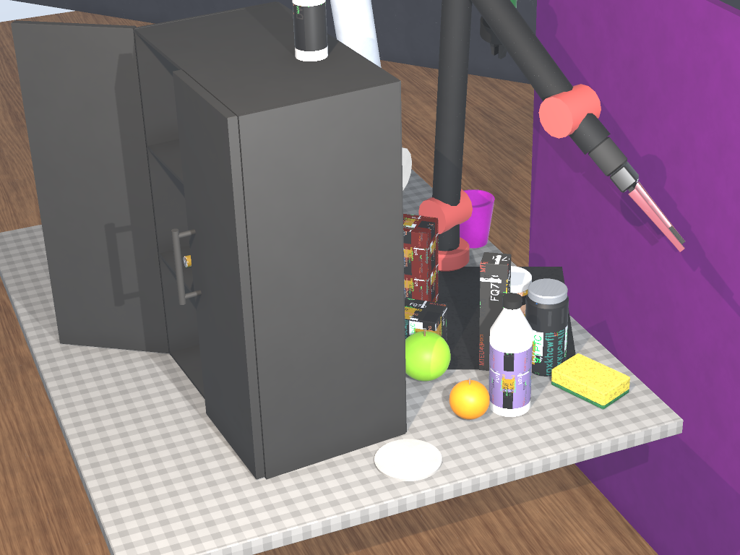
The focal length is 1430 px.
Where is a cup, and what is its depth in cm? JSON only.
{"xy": [478, 219], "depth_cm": 273.1}
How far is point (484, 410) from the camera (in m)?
2.243
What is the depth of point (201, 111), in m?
1.943
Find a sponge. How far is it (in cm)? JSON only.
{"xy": [590, 381], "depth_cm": 229.4}
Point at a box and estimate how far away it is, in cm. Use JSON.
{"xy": [491, 298], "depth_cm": 231.5}
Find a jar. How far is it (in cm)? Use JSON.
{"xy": [548, 324], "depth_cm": 231.0}
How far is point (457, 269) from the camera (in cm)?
269.3
